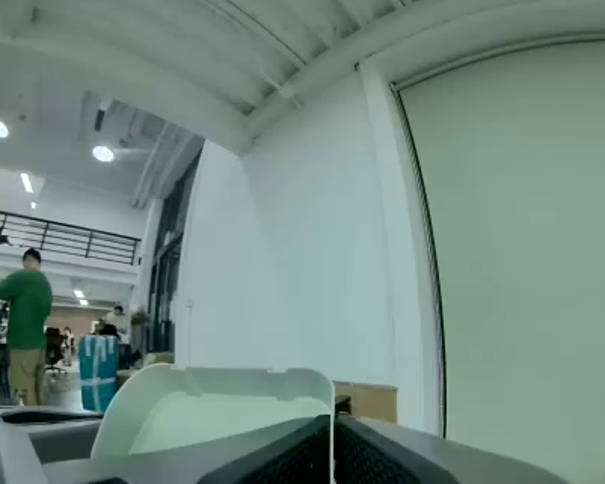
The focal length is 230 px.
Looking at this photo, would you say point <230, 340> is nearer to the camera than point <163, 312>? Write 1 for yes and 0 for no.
1
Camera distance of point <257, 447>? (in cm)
6.1 cm
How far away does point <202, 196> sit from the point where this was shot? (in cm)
262.2 cm
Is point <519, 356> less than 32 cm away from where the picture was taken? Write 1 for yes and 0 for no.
0
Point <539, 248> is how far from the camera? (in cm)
58.4 cm
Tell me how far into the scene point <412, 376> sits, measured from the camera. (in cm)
56.0 cm
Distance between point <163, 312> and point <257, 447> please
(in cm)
465.0 cm
